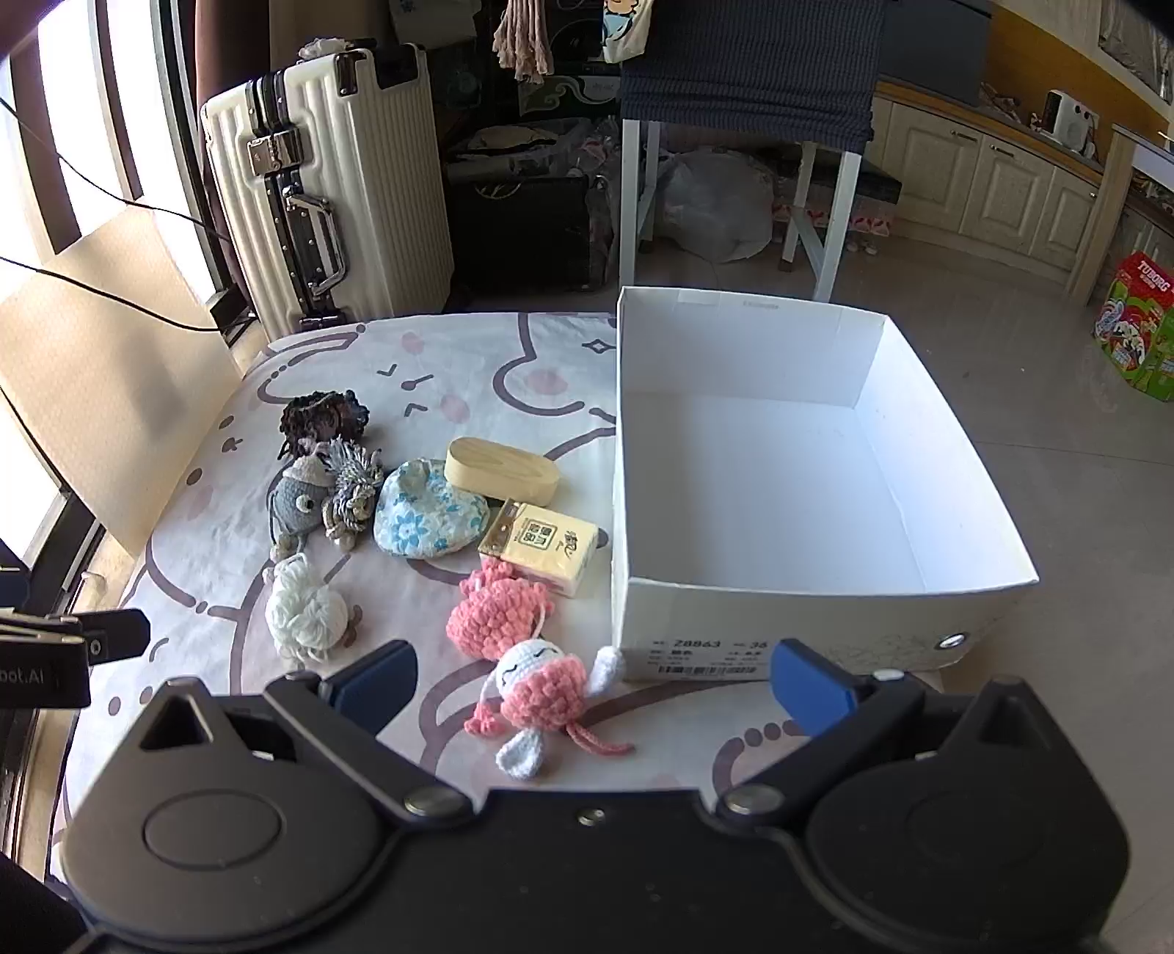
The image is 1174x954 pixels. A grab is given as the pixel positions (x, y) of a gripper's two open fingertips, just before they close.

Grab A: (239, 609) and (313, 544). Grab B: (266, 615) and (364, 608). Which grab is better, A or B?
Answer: B

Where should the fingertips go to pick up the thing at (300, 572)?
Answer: [[266, 651], [346, 582]]

